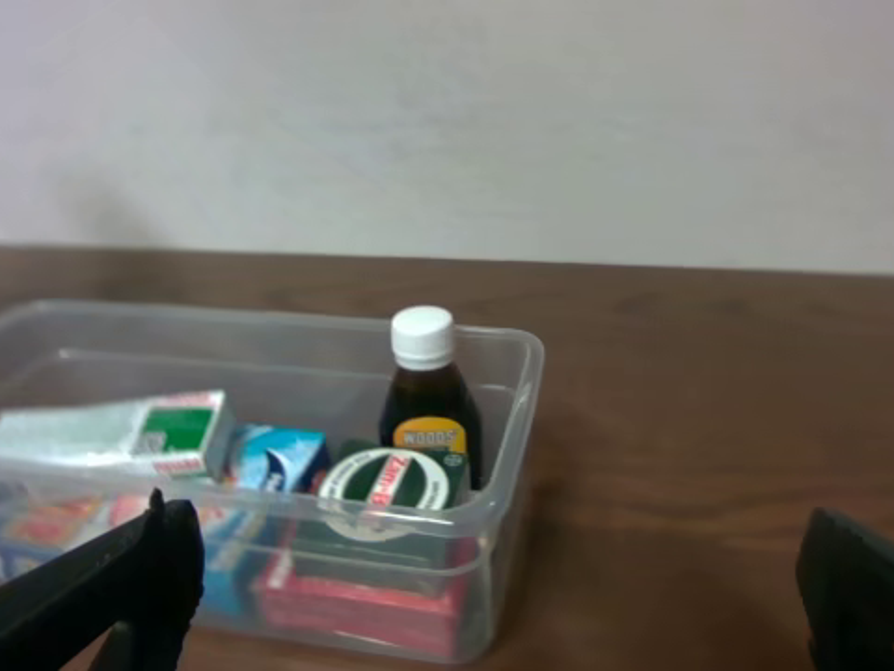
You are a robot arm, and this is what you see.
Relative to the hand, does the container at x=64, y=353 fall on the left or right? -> left
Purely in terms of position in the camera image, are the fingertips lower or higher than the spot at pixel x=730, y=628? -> higher
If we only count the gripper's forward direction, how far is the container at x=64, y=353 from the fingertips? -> about 254 millimetres
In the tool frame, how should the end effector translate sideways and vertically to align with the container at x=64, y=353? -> left by 268 millimetres, then down by 92 millimetres
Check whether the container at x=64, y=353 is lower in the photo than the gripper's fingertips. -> no
